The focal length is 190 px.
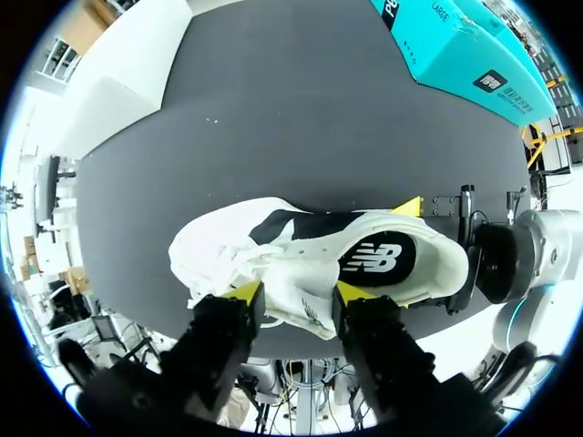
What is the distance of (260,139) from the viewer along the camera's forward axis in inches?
8.50

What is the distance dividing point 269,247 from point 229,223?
7.3cm

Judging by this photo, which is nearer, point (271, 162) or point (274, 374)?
point (271, 162)

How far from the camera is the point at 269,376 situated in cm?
67.4

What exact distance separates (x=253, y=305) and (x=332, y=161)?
0.174 metres

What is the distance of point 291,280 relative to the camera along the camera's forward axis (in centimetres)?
11.9

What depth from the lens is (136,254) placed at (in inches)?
9.28

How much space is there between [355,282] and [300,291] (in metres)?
0.086

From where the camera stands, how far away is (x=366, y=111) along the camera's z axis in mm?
206

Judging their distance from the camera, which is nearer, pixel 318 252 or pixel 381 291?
pixel 318 252

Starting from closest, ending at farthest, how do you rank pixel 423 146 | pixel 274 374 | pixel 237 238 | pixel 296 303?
pixel 296 303, pixel 237 238, pixel 423 146, pixel 274 374

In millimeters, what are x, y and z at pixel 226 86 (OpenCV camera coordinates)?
(-98, -184, 216)

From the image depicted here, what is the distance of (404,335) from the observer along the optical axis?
0.199ft

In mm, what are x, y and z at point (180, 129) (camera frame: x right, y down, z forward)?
(-165, -123, 222)

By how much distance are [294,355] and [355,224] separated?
220 millimetres

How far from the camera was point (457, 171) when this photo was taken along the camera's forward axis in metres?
0.200

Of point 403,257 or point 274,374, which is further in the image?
point 274,374

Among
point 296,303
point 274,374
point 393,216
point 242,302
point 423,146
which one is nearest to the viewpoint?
point 242,302

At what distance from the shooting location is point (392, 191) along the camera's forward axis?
20.9cm

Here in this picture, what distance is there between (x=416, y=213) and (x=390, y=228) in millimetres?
56

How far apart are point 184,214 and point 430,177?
0.330m

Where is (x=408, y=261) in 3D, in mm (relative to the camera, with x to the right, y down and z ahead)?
(117, 48, 170)

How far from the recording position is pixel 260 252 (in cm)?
12.3
